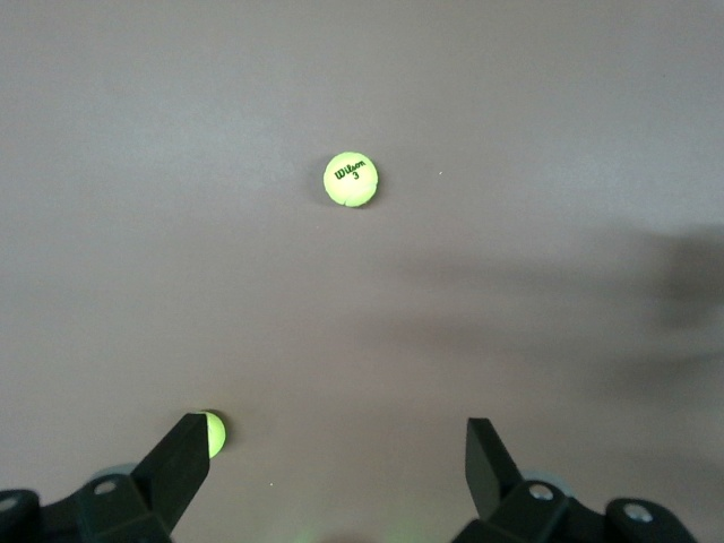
measured fingertip distance to the yellow-green tennis ball	417 mm.
